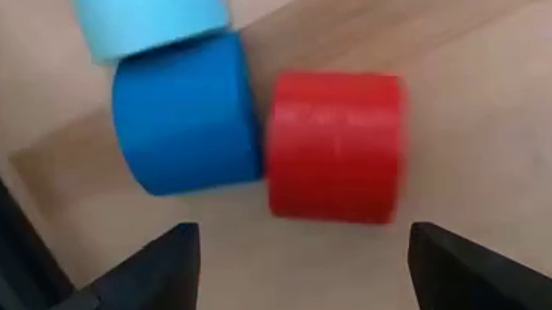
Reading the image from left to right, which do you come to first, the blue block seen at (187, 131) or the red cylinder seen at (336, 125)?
the blue block
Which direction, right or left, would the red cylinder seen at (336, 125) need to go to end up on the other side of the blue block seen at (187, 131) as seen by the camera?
left
